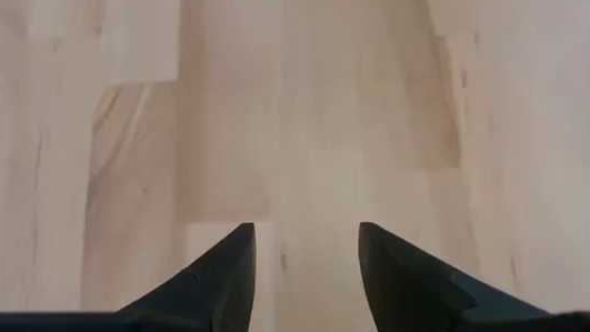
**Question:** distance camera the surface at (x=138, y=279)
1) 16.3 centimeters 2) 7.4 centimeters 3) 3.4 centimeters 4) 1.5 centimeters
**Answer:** 1

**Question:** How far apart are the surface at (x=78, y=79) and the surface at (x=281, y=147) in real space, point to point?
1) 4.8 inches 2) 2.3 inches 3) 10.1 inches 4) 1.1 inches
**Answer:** 1

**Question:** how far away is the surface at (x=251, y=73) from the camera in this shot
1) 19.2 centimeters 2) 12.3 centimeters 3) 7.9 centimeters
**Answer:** 1

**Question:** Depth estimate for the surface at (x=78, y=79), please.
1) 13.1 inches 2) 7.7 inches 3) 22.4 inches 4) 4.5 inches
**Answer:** 2

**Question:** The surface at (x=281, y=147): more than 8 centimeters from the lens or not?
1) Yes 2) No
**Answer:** 1

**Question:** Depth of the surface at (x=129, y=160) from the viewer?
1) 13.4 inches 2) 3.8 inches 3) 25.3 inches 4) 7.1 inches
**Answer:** 4

